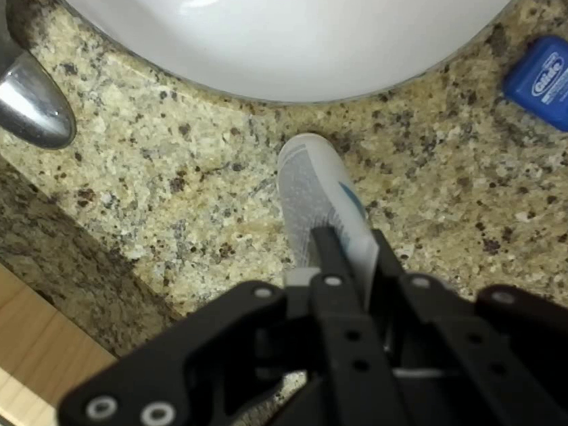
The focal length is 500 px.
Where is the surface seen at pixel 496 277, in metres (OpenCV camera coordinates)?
(0.152, 0.046, 0.364)

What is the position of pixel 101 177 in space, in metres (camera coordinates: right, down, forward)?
(-0.129, -0.025, 0.344)

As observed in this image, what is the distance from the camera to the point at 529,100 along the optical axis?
296 mm

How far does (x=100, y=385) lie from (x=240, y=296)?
3.9 cm

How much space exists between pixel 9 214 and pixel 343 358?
0.29 meters

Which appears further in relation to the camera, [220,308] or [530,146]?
[530,146]

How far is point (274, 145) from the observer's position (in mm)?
331

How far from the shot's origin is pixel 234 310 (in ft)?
0.37

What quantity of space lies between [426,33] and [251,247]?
18.3 cm

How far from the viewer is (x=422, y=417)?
8.6cm

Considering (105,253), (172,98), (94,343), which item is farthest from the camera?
(105,253)

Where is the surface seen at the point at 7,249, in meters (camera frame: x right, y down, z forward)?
(-0.166, 0.022, 0.292)

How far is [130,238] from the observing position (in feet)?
1.19

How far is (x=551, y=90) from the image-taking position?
11.50 inches

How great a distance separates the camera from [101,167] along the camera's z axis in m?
0.34

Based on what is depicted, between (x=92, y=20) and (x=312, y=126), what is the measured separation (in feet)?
0.51

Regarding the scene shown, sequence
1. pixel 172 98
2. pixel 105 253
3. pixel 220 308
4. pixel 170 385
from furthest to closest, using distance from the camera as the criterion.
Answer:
pixel 105 253, pixel 172 98, pixel 220 308, pixel 170 385

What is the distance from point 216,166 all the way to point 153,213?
6.0 cm

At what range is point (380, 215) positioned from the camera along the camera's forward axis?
0.35m

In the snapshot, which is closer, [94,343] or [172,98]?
[94,343]

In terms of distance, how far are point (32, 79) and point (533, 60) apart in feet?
0.99

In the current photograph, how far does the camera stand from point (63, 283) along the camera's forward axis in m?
0.31

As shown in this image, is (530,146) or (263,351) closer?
(263,351)
